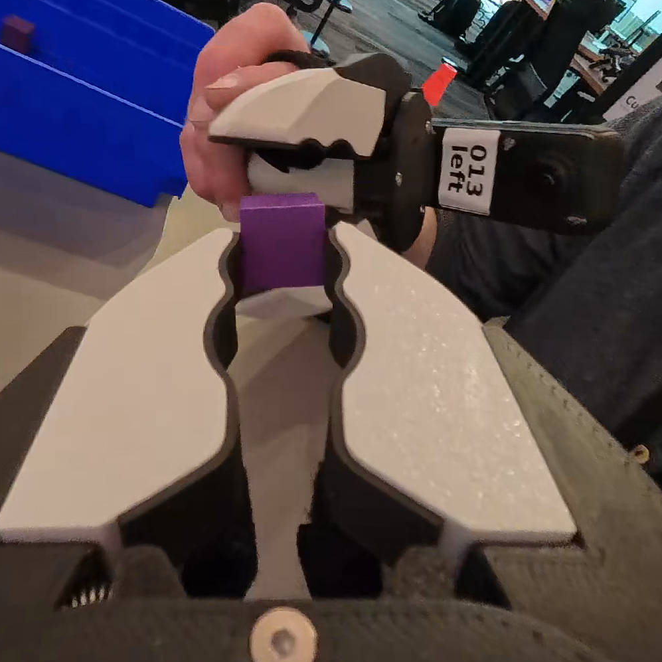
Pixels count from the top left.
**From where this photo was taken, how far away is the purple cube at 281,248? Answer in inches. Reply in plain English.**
The estimated depth of the purple cube at 281,248 from the camera is 4.9 inches.

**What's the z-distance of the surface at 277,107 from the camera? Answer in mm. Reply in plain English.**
The z-distance from the camera to the surface at 277,107 is 154 millimetres.

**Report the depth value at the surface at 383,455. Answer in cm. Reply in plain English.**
The distance between the lens and the surface at 383,455 is 7.4 centimetres.

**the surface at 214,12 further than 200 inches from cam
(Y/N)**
N

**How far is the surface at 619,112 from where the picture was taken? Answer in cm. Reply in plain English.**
The distance between the lens and the surface at 619,112 is 76.8 centimetres.

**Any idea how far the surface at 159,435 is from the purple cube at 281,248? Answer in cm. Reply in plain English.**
Going straight from the surface at 159,435 to the purple cube at 281,248 covers 6.4 centimetres.

